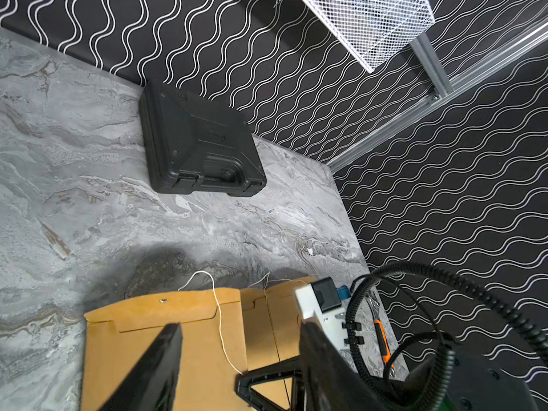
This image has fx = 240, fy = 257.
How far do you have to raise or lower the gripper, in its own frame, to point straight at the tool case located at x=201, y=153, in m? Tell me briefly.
It's 0.03 metres down.
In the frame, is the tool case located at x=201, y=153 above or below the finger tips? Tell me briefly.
The tool case located at x=201, y=153 appears above the finger tips in the frame.
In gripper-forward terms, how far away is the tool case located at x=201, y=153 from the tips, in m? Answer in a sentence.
The forward distance from the fingertips along the approach axis to the tool case located at x=201, y=153 is 0.34 metres.
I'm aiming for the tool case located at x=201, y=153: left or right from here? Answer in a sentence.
To bring the tool in line with the tool case located at x=201, y=153, nudge it left.
